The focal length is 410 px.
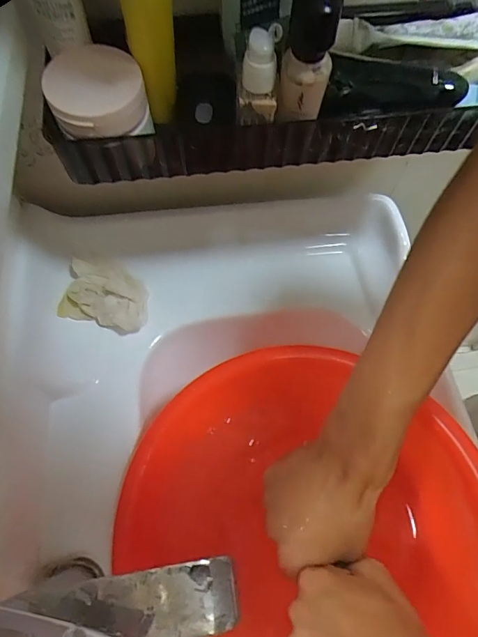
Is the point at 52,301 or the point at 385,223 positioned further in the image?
the point at 385,223

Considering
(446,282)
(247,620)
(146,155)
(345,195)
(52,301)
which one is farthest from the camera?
(345,195)

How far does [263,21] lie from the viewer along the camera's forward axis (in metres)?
0.32

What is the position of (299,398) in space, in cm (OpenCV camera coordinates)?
(6.3, 8.5, 43.6)

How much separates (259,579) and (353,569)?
5.01 inches

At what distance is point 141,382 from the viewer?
19.26 inches

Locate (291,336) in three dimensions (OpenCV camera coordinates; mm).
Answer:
(65, 22, 513)

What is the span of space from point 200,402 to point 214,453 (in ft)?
0.19

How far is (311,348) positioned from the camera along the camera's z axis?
1.356 feet

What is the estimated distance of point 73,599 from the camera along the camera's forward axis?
0.25 m

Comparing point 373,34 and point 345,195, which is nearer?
point 373,34

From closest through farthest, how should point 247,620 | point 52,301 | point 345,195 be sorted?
point 247,620, point 52,301, point 345,195

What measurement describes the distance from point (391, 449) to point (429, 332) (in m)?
0.09

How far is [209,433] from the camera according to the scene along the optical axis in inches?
17.37

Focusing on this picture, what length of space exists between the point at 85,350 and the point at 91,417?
0.08 m

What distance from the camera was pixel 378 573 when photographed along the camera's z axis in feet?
1.01

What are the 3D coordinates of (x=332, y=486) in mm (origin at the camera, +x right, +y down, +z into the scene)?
(73, 131, 324)

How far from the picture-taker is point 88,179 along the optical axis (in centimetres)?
33.9

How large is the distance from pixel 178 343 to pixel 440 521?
321mm

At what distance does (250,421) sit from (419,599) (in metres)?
0.21

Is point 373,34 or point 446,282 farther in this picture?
point 373,34

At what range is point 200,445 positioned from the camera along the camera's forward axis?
44.0 centimetres

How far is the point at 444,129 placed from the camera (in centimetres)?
34.7
